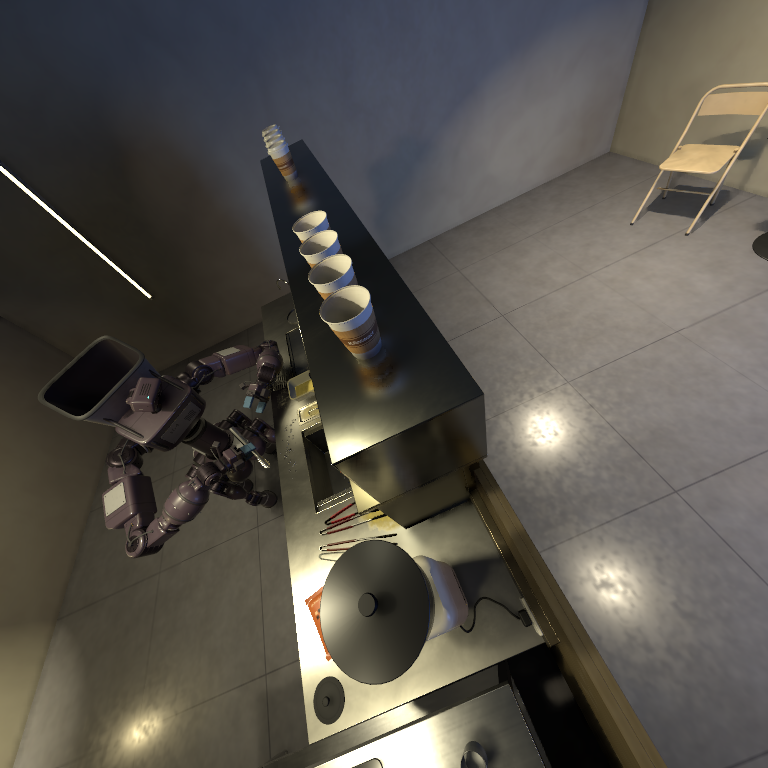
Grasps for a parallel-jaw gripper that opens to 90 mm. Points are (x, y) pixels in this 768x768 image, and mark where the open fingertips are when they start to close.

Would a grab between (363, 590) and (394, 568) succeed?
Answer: No

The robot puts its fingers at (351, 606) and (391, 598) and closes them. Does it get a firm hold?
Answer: Yes

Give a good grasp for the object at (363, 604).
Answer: [[370, 585], [371, 624]]

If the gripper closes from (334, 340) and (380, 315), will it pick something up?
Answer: Yes

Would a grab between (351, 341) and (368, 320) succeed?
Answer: No

